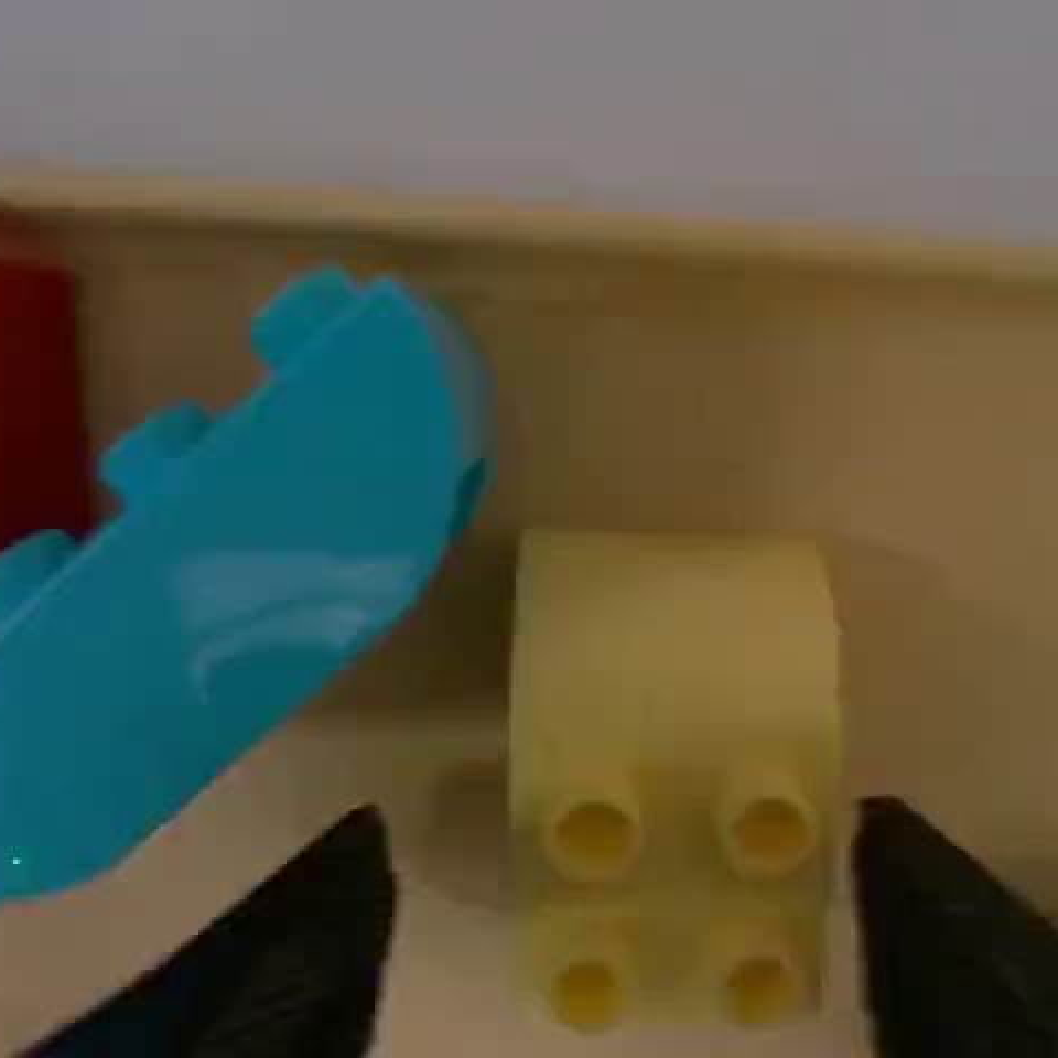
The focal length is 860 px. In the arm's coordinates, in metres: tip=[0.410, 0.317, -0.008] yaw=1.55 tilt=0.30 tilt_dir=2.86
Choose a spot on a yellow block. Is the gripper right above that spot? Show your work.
Yellow block: at (675, 664)
Spot straight below the gripper: (627, 849)
Offset right in the image ≈ 0.004 m
Offset up in the image ≈ 0.024 m
Image right, in the arm's axes = (cos(yaw), sin(yaw)) = (cos(1.55), sin(1.55)) = (0.021, 1.000)
Image up, in the arm's axes = (-sin(yaw), cos(yaw)) = (-1.000, 0.021)
Move = offset right × image right + offset up × image up = 0.004 × (0.021, 1.000) + 0.024 × (-1.000, 0.021) = (-0.024, 0.005) m
Goal = tip + move = (0.410, 0.317) + (-0.024, 0.005) = (0.386, 0.322) m
Distance to move = √((-0.024)² + 0.005²) = 0.025 m
Lined up (within 0.02 m)? 0.025 ≥ 0.02, so no
